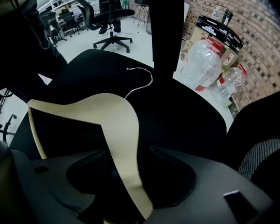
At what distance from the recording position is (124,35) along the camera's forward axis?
1.390 m

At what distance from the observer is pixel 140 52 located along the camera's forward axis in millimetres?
1174

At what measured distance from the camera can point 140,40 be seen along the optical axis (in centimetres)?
133.0

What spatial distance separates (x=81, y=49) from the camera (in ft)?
3.394

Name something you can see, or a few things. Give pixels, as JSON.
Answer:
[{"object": "black office chair seat", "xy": [188, 115]}, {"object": "wooden clothes hanger", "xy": [113, 113]}]

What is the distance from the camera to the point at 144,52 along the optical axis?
1185 mm

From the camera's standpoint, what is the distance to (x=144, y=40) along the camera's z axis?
133.0 cm

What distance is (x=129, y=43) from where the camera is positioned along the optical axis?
1.247 meters

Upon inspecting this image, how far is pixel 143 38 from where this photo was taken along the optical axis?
136.9 cm
